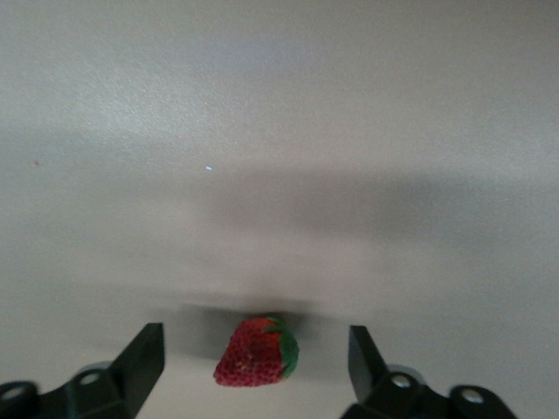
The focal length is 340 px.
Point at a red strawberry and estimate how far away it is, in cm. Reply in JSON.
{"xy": [260, 353], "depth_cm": 15.0}
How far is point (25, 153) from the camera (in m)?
0.16
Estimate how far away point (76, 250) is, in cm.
16.8
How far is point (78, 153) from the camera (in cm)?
16.0
